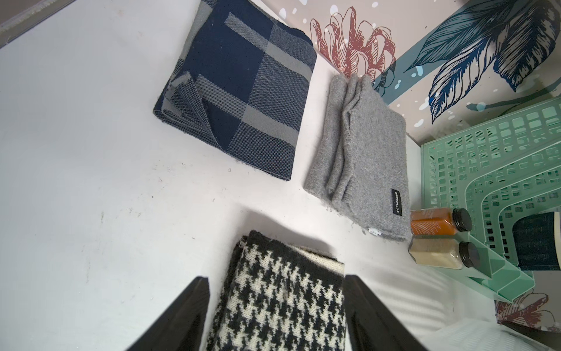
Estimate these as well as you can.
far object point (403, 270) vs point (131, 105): point (403, 270)
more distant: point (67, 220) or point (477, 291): point (477, 291)
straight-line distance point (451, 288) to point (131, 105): 29.6 inches
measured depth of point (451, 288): 19.1 inches
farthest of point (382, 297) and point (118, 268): point (382, 297)
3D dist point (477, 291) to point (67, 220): 34.4 inches
